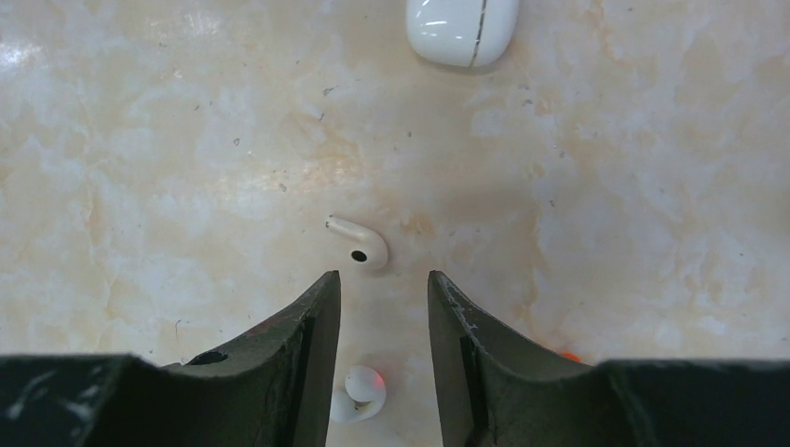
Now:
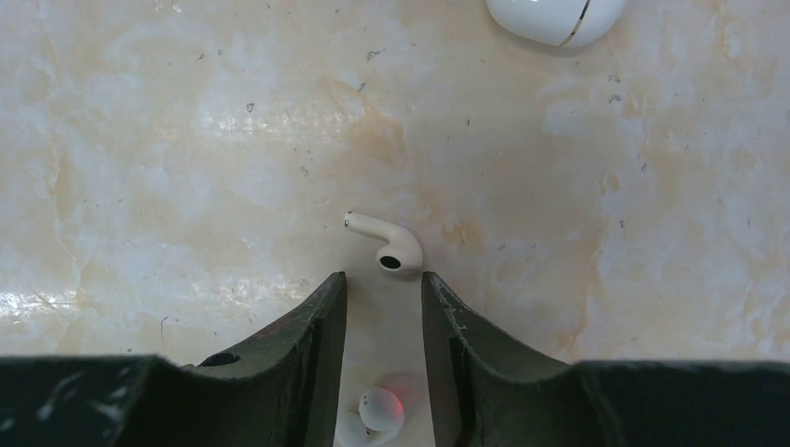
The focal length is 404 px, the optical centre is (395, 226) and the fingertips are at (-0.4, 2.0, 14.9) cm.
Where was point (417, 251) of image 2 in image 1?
[381, 244]
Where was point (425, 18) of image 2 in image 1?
[365, 59]
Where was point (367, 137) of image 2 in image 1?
[330, 155]
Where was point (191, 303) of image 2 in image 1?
[199, 306]
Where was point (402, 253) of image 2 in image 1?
[369, 247]
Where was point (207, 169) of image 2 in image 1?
[206, 194]
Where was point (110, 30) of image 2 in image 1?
[128, 96]
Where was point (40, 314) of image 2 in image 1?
[79, 326]
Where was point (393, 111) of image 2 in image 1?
[349, 132]
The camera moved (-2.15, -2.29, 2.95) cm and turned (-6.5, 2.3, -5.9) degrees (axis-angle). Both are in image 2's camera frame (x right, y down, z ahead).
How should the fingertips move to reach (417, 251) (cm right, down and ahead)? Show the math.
Match in image 1: (381, 244)
Lens distortion: small
Without the rotation = (381, 244) rotated by (6.5, -2.3, 5.9) degrees = (365, 196)
Shift in y = 196 - 251 = -55 px
Pixels from centre = 196 - 226 = -30 px
Depth = (focal length * move down - pixels from centre * move ahead) / shift = (404 * (-2.29) - (-30) * 2.95) / (-55) = (-925.16 - (-88.5)) / (-55) = -836.66 / (-55) = 15.2 cm
Right of the camera = (x - centre x) * depth / focal length = (417 - 395) * 15.2 / 404 = 0.8 cm
Down from the camera = (y - centre y) * depth / focal length = (251 - 226) * 15.2 / 404 = 0.9 cm
Offset = (right, down, depth) - fingertips = (0.8, 0.9, 15.2) - (-0.4, 2.0, 14.9) = (1.2, -1.1, 0.3) cm
Would the fingertips close on that exact spot? maybe
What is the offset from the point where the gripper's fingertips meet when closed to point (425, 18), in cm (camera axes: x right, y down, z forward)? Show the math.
Match in image 1: (365, 59)
Lens distortion: small
Without the rotation = (365, 59) rotated by (6.5, -2.3, 5.9) degrees = (367, -1)
Shift in x = 367 - 425 = -58 px
Pixels from centre = 367 - 395 = -28 px
Depth = (focal length * move right - pixels from centre * move ahead) / shift = (404 * (-2.15) - (-28) * 2.95) / (-58) = (-868.6 - (-82.6)) / (-58) = -786 / (-58) = 13.6 cm
Right of the camera = (x - centre x) * depth / focal length = (425 - 395) * 13.6 / 404 = 1.0 cm
Down from the camera = (y - centre y) * depth / focal length = (18 - 226) * 13.6 / 404 = -7.0 cm
Offset = (right, down, depth) - fingertips = (1.0, -7.0, 13.6) - (-0.4, 2.0, 14.9) = (1.4, -9.0, -1.3) cm
Would the fingertips close on that exact spot? no
